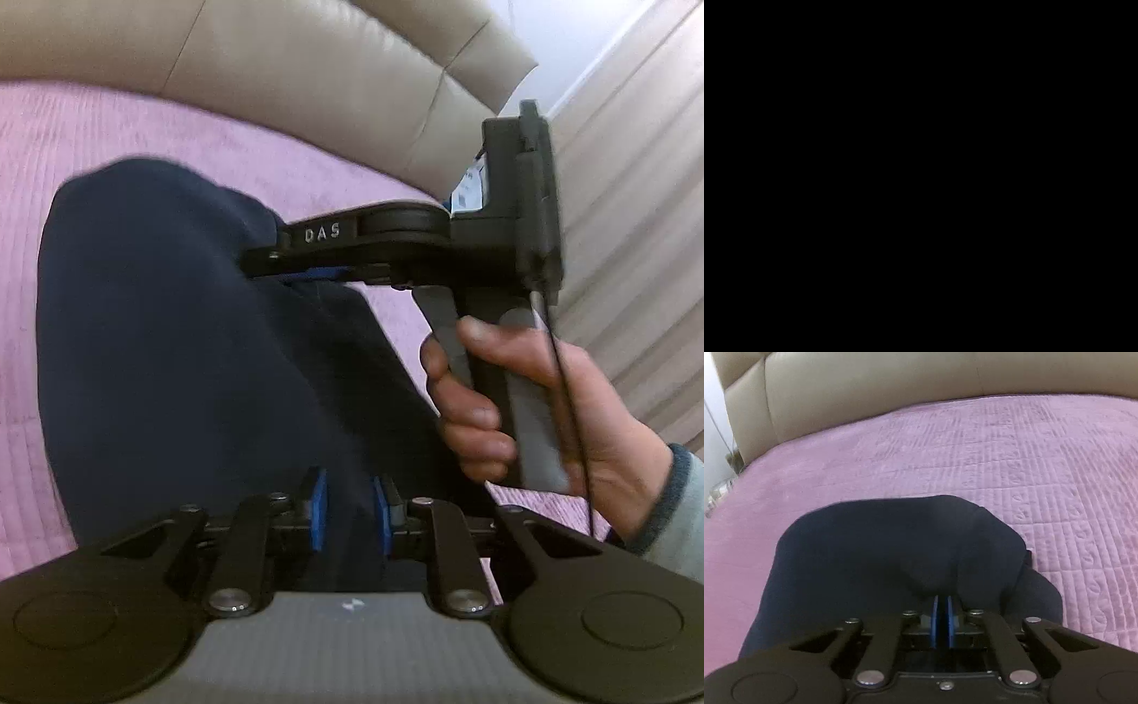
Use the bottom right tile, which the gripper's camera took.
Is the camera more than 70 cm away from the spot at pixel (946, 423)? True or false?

False.

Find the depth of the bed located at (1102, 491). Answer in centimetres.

That's 28.3 cm.

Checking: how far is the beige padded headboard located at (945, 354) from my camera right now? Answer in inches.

Depth: 20.9 in.

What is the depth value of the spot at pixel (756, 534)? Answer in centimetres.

Roughly 46.0 cm from the viewpoint.

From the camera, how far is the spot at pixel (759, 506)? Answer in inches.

21.8 in or so.

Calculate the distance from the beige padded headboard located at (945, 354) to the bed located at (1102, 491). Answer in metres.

~0.483 m

